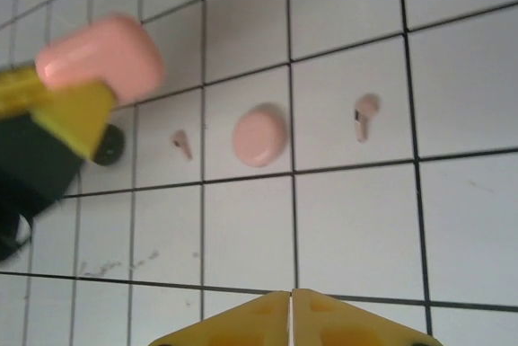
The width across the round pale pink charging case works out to 5.2 cm.
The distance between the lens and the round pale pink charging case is 30.0 cm.
